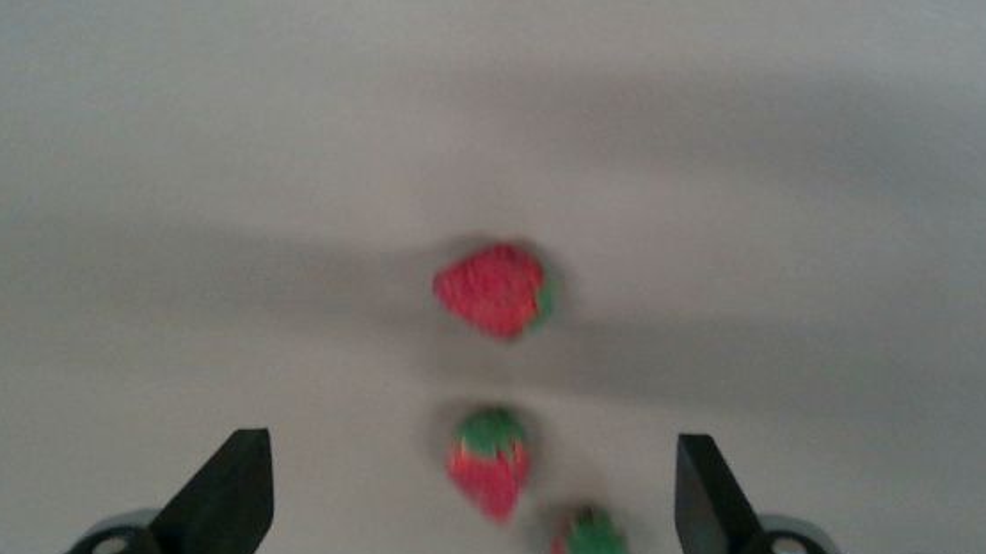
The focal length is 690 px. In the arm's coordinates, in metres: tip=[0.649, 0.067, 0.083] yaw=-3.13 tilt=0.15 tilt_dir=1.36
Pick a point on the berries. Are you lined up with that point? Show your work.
Berries: pixel (491, 457)
Where the gripper would land: (498, 328)
Gap right in the image ≈ -0.004 m
Gap up in the image ≈ -0.051 m
Image right, in the arm's axes = (cos(yaw), sin(yaw)) = (cos(-3.13), sin(-3.13)) = (-1.000, -0.012)
Image up, in the arm's axes = (-sin(yaw), cos(yaw)) = (0.012, -1.000)
Move = gap right × image right + gap up × image up = -0.004 × (-1.000, -0.012) + (-0.051) × (0.012, -1.000) = (0.003, 0.051) m
Target = tip + move = (0.649, 0.067) + (0.003, 0.051) = (0.652, 0.118) m
Distance to move = √(0.003² + 0.051²) = 0.051 m
Lined up (within 0.02 m)? 0.051 ≥ 0.02, so no
